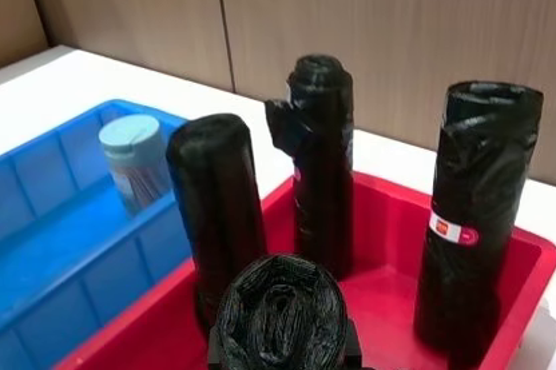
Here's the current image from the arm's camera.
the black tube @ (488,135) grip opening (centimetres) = 4
